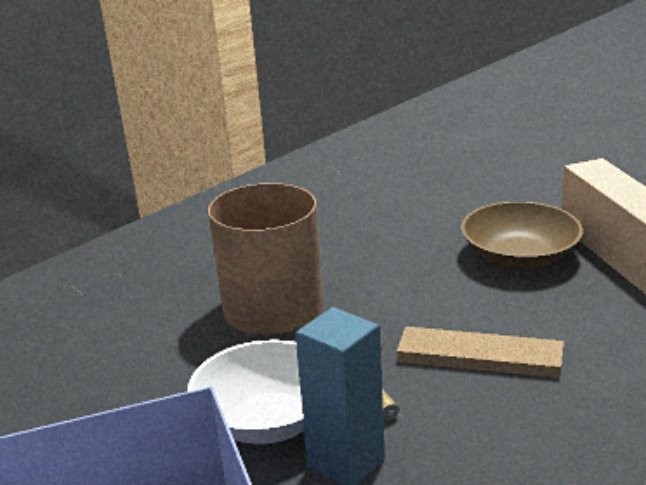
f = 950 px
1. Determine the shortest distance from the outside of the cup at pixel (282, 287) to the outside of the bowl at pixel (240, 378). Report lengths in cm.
6
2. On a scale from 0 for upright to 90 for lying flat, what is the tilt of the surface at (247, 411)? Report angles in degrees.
90
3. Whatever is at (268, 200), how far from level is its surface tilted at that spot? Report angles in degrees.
90
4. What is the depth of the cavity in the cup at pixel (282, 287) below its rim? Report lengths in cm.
9
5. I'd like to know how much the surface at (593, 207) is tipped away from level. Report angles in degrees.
90
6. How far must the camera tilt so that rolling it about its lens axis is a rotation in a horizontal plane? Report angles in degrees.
62
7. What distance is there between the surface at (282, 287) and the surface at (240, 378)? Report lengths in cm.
9
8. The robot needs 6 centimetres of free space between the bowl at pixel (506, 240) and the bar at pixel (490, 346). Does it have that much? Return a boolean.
true
